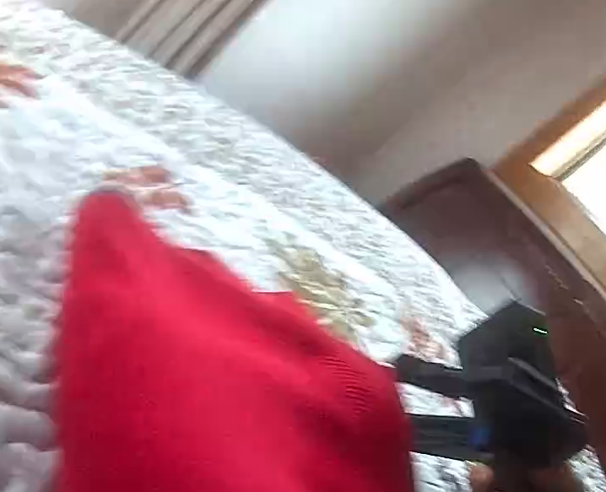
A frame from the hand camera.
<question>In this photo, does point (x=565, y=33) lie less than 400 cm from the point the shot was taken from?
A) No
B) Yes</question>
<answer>B</answer>
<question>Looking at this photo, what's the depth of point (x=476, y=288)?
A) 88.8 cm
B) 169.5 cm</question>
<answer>B</answer>
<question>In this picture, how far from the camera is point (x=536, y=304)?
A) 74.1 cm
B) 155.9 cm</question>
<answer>B</answer>
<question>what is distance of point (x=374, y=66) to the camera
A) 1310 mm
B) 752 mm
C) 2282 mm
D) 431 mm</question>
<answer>C</answer>
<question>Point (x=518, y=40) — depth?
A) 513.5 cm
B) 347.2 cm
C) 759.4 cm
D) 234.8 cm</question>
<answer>D</answer>
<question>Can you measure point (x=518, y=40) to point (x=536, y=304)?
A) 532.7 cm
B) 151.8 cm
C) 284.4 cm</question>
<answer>B</answer>
